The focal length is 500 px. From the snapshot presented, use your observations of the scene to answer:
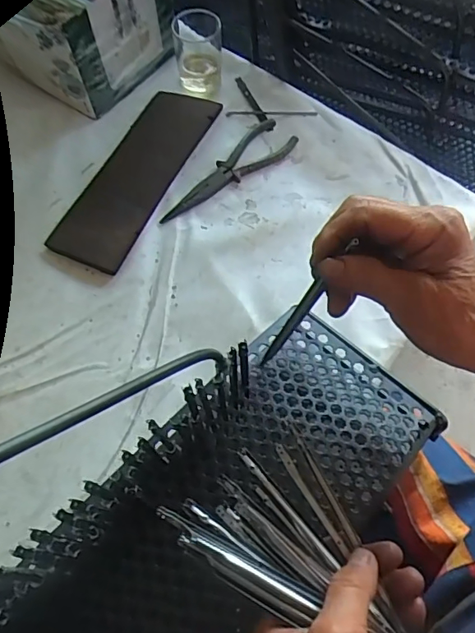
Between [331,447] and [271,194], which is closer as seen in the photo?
[331,447]

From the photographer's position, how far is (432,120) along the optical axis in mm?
698

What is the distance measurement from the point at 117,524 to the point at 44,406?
0.169m

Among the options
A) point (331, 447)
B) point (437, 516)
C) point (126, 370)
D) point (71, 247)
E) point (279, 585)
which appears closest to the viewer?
point (279, 585)

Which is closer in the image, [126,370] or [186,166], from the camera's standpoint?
[126,370]

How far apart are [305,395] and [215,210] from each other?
26.4 centimetres

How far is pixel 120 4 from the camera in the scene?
0.560 m

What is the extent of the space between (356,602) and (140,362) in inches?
11.12

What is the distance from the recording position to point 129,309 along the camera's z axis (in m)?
0.492

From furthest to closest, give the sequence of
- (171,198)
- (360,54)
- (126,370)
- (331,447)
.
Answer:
(360,54), (171,198), (126,370), (331,447)

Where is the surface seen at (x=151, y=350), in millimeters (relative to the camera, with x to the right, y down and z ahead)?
(-81, 32, 472)

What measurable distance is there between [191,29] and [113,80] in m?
0.150

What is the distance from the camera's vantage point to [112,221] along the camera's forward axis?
524 mm

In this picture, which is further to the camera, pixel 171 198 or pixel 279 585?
pixel 171 198

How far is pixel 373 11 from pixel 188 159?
266 mm

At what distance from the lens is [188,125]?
0.598 metres

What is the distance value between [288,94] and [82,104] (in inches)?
10.08

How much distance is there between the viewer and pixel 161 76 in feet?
2.121

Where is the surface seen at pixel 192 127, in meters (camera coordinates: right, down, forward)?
(-0.053, -0.225, 0.598)

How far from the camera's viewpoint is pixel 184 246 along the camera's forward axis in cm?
52.9

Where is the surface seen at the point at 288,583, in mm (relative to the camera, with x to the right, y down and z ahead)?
(28, 143, 270)

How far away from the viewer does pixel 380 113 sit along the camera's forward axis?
73.2 centimetres

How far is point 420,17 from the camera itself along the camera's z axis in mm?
561
